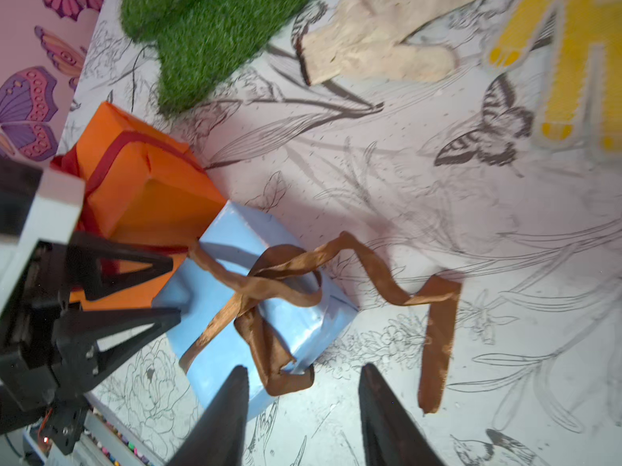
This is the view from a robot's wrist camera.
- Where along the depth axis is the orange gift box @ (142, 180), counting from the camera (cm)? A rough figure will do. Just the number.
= 24
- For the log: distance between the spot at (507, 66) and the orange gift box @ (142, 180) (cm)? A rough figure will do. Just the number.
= 34
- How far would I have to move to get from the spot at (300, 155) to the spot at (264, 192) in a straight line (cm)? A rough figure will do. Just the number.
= 6
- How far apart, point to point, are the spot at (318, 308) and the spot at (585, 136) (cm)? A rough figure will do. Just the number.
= 24
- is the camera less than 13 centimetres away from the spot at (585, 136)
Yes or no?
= no
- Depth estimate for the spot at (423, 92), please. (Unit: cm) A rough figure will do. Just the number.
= 27
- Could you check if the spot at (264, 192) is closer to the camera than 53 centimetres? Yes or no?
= yes
